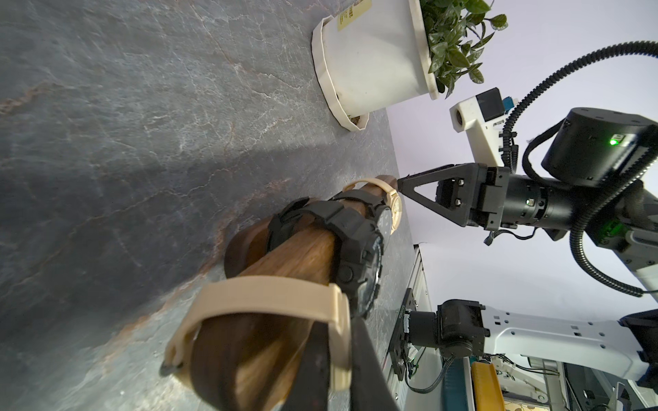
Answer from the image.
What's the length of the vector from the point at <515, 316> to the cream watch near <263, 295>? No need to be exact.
48 centimeters
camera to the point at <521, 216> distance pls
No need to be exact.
24 centimeters
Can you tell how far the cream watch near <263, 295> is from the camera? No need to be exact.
8 centimeters
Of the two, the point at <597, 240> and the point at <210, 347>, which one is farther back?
the point at <597, 240>
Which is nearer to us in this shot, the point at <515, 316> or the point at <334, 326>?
the point at <334, 326>
